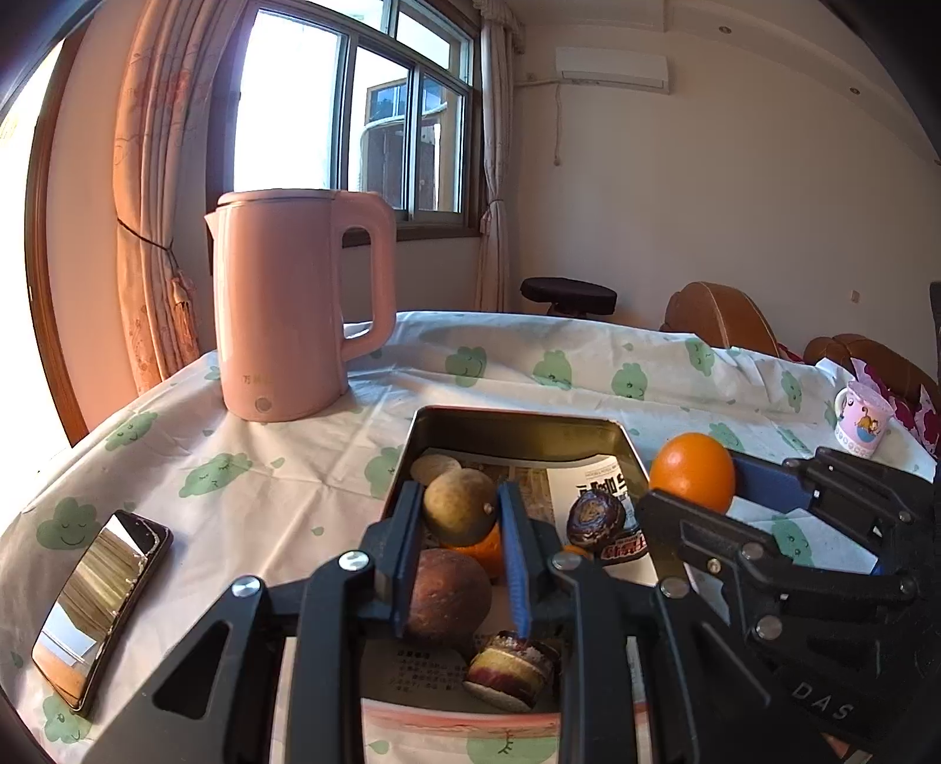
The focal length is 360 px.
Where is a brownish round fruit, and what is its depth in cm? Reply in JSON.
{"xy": [459, 507], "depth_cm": 10.2}
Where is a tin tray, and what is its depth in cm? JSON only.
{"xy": [518, 425], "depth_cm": 25.8}
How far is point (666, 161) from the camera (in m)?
1.700
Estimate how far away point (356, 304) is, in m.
1.390
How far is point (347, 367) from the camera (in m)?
0.407
